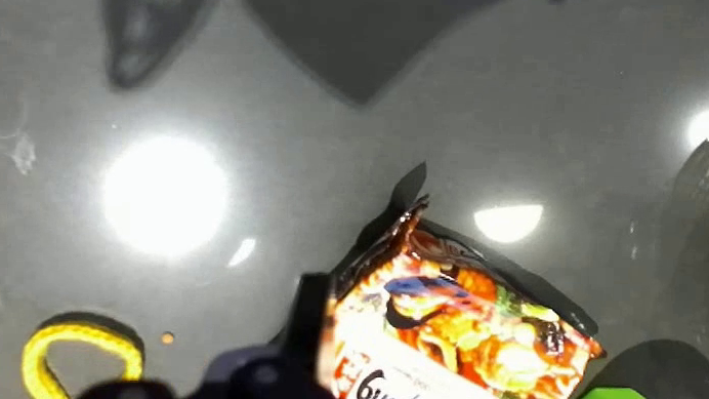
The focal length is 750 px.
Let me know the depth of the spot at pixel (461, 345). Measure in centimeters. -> 40.5 centimeters
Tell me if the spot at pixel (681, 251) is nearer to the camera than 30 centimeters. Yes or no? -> No
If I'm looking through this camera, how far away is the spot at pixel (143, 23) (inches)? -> 15.0 inches
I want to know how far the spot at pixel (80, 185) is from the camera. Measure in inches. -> 15.6 inches
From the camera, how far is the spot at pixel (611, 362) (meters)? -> 0.463 meters
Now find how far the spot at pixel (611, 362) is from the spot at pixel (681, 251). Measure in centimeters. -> 8.2 centimeters
